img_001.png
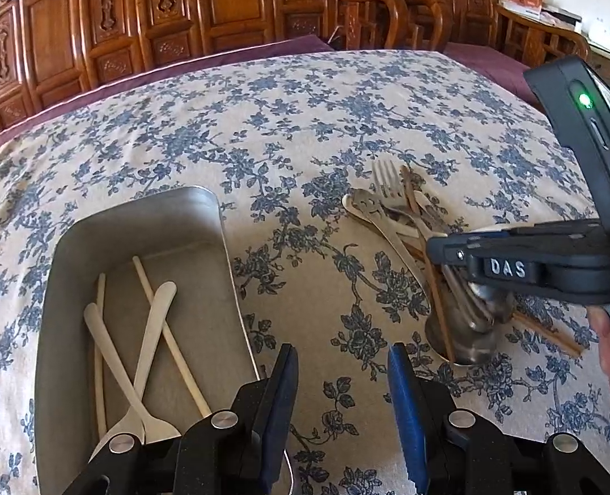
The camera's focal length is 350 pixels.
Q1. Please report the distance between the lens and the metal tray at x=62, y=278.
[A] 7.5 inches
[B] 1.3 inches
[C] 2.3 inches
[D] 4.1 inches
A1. A

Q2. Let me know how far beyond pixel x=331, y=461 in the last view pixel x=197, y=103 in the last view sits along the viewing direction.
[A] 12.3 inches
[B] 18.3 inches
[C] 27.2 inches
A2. A

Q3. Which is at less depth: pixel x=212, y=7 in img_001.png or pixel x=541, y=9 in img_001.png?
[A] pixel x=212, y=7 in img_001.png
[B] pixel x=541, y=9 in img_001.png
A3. A

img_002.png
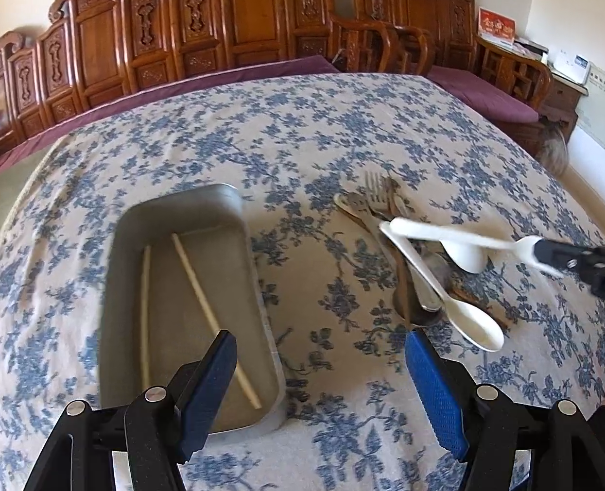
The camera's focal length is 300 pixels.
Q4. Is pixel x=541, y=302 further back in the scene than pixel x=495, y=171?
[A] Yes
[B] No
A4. B

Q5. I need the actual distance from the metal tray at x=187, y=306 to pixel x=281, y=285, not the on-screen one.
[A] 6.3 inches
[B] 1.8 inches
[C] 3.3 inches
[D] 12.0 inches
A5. C

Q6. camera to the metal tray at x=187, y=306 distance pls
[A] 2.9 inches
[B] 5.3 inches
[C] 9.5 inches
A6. C

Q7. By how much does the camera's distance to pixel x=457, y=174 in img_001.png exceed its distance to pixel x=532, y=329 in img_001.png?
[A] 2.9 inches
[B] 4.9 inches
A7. B

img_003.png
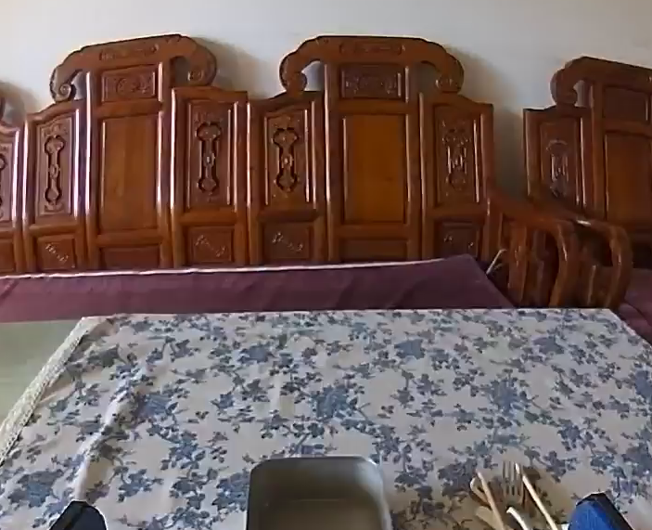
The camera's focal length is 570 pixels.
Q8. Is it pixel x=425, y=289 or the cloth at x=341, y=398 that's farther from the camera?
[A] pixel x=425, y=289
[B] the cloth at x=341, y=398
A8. A

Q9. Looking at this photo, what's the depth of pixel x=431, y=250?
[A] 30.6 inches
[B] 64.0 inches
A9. B

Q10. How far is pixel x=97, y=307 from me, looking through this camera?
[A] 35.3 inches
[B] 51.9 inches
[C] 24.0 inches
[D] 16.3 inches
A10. B

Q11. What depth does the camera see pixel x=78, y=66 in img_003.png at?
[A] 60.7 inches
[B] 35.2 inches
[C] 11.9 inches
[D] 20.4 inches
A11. A

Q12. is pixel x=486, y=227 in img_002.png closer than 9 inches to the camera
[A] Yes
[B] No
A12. B

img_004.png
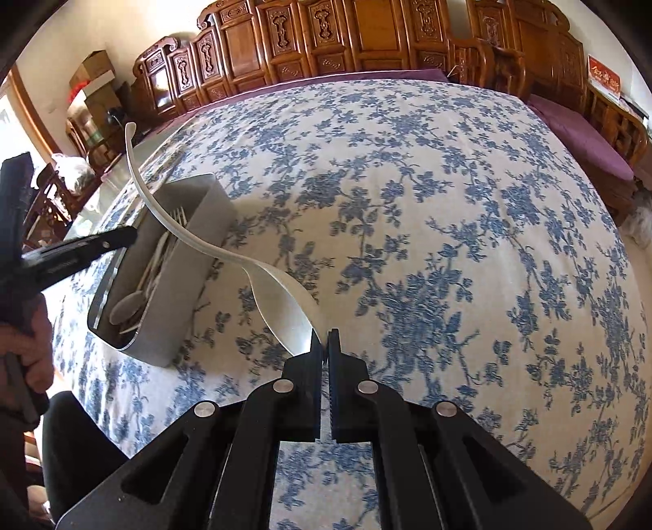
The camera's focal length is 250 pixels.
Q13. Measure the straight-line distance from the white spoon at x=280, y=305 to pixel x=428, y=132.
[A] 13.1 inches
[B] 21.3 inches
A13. A

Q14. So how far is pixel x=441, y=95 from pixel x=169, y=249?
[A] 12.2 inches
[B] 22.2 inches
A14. B

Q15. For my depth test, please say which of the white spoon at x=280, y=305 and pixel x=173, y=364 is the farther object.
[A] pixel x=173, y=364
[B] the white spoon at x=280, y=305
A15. A

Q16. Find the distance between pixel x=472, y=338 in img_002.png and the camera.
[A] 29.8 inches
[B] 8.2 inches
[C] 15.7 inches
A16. B

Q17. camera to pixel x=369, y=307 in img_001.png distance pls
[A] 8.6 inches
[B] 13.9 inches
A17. A

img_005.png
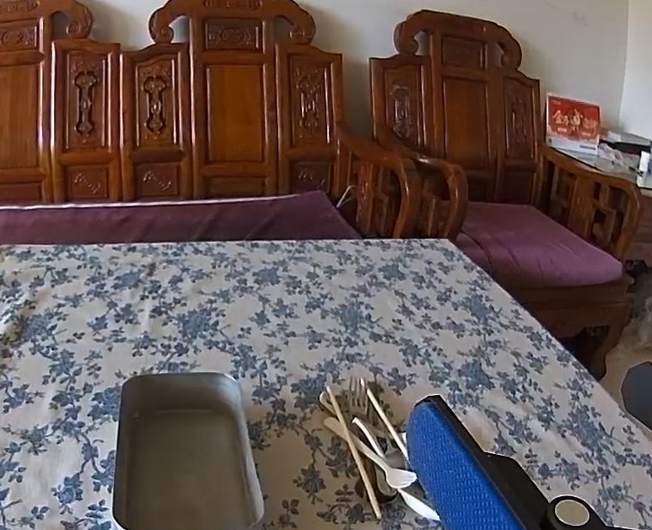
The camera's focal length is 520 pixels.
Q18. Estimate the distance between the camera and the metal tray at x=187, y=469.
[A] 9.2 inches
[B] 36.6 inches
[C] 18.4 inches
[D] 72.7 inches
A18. C

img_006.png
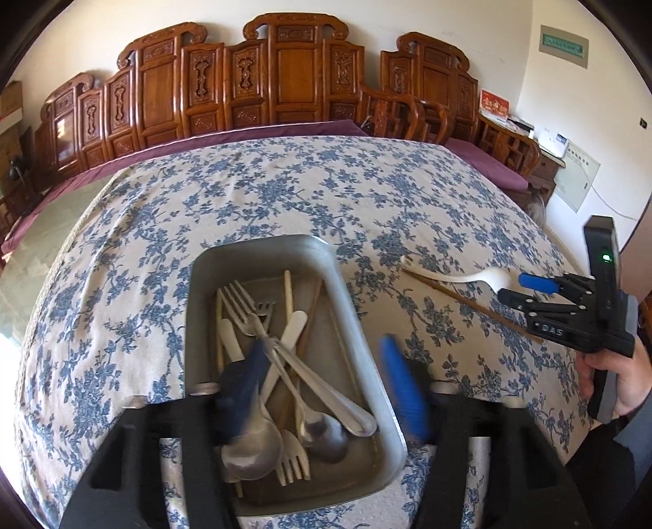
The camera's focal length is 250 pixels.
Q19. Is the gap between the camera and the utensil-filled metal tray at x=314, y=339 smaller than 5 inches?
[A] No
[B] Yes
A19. A

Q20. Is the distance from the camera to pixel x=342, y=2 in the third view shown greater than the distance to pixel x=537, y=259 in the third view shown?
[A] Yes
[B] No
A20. A

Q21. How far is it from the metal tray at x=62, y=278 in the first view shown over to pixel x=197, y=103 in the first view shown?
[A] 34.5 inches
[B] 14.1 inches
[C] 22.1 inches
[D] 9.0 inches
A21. B

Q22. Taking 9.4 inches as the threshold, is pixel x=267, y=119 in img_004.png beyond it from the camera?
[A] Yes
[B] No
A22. A

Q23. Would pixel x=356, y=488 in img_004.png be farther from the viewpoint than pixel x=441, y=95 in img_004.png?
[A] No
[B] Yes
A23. A

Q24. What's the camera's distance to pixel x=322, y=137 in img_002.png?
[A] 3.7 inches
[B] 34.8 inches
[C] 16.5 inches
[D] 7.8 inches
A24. C

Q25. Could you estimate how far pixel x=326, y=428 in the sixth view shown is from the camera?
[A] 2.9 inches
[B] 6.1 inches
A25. B

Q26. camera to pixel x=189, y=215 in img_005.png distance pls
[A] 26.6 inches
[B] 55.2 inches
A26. B

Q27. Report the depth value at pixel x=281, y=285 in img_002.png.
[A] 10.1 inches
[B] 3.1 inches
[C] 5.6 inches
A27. A

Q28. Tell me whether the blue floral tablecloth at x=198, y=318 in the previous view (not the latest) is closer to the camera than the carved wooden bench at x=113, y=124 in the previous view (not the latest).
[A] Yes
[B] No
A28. A

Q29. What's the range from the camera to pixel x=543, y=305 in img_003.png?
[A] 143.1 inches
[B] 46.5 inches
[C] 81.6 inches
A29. B

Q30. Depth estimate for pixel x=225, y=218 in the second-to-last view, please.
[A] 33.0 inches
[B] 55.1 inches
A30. B

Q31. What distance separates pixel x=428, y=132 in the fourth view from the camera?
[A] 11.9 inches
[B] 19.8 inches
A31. A

